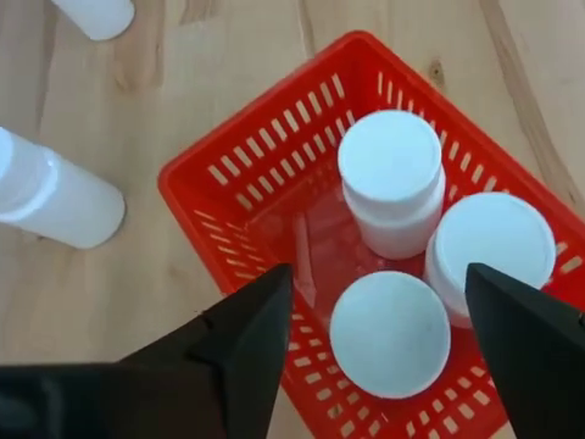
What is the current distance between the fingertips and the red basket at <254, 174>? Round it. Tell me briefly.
11 centimeters, roughly.
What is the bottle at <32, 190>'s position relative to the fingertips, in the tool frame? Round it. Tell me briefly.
Roughly 15 centimeters to the left, 1 centimeter up and 7 centimeters forward.
